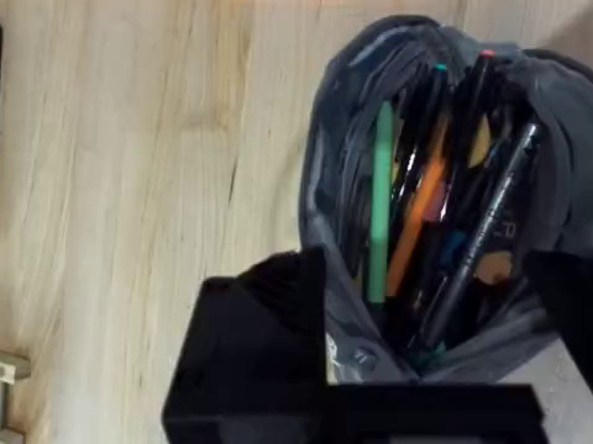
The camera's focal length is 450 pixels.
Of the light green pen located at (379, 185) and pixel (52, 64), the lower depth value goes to the light green pen located at (379, 185).
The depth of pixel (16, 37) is 37 centimetres.
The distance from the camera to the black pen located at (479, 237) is 24 centimetres.
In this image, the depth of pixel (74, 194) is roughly 37 centimetres.
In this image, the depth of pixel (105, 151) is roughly 35 centimetres.
